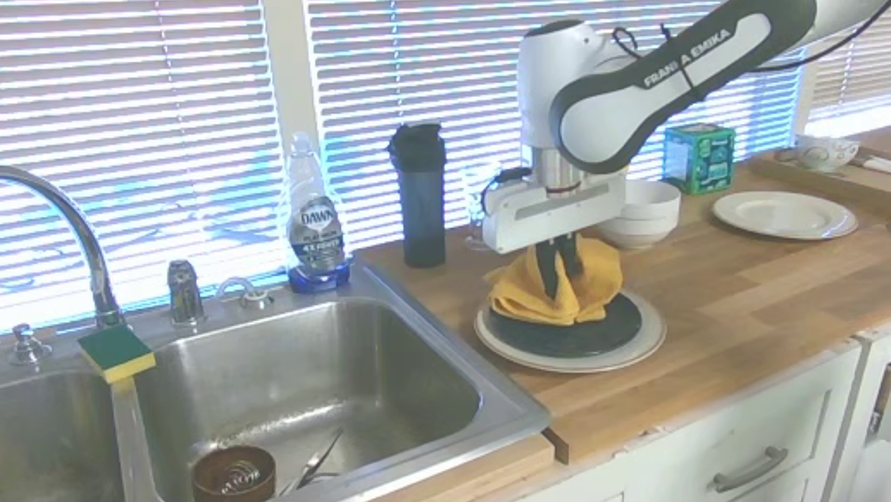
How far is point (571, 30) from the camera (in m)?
0.734
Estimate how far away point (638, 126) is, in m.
0.650
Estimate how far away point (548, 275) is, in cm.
91.6
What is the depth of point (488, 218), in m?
0.830
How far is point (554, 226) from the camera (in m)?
0.862
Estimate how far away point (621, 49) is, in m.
0.737
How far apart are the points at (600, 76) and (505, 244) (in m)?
0.249
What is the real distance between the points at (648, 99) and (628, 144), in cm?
4.6
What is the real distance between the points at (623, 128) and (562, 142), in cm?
6.3
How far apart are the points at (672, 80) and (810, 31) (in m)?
0.117
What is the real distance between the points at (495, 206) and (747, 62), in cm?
31.7
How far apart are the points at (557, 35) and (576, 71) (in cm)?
4.4
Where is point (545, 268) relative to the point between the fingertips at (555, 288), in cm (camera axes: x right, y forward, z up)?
-1.7, -1.9, 2.8
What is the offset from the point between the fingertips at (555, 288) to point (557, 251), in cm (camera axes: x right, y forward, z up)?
-0.4, -4.3, 5.0
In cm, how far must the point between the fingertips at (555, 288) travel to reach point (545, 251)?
7.0
